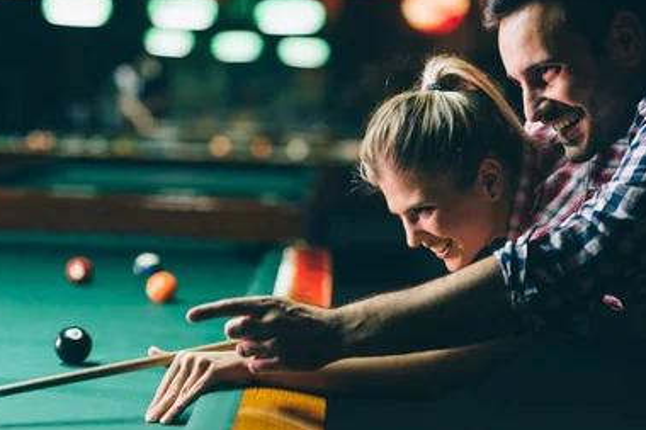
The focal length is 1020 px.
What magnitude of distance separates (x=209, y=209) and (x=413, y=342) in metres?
3.48

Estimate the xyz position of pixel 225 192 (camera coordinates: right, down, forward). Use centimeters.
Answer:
(-59, -13, 616)

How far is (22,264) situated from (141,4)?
11037mm

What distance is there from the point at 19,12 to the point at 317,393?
12846 millimetres

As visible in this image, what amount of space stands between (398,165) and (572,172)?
569 millimetres

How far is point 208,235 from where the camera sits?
16.1ft

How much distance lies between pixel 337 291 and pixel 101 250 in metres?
3.46

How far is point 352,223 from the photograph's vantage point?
10423mm

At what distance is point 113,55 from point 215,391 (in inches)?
557

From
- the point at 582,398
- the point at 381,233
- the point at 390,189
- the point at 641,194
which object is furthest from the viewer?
the point at 381,233

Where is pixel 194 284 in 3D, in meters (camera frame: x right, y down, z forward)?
(-0.37, 0.20, 2.95)

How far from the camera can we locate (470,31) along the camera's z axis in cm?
1331

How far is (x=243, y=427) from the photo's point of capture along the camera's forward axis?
4.74 ft

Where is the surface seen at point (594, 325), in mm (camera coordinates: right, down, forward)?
(1021, 416, 3873)

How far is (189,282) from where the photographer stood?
117 inches

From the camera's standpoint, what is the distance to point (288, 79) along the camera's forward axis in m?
16.4

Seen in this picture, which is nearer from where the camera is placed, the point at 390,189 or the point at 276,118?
the point at 390,189

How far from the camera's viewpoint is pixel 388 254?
8.78 m

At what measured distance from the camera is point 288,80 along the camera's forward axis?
1637 centimetres

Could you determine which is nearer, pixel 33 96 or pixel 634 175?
pixel 634 175

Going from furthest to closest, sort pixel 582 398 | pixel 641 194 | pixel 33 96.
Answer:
pixel 33 96, pixel 582 398, pixel 641 194

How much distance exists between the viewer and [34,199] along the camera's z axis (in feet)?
15.9

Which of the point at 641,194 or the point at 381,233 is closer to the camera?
the point at 641,194
